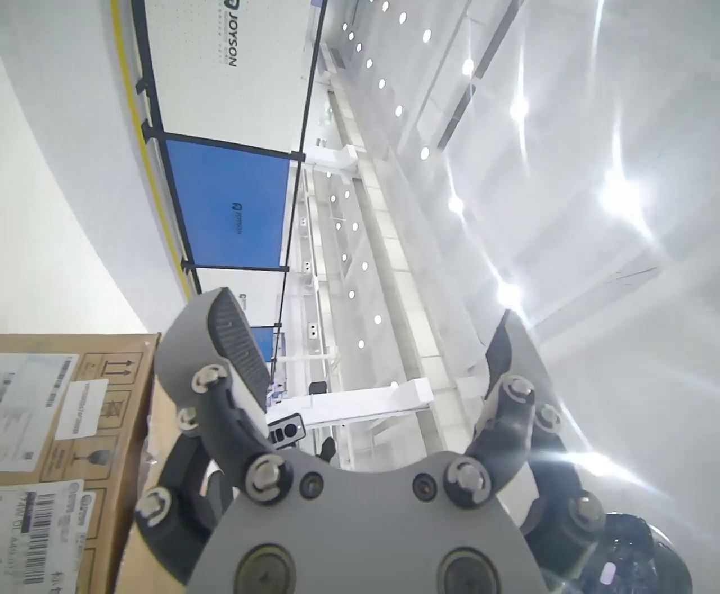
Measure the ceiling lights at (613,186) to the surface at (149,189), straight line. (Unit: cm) The distance is about 454.3cm.
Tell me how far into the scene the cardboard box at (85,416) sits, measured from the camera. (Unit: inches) Roughly 7.0in from the viewpoint.
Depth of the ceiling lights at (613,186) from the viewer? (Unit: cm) Roughly 279.9cm from the viewpoint.
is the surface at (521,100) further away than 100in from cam Yes.
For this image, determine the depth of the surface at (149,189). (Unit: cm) Somewhere near 204.8cm.
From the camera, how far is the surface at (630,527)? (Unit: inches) Its depth is about 14.6in.
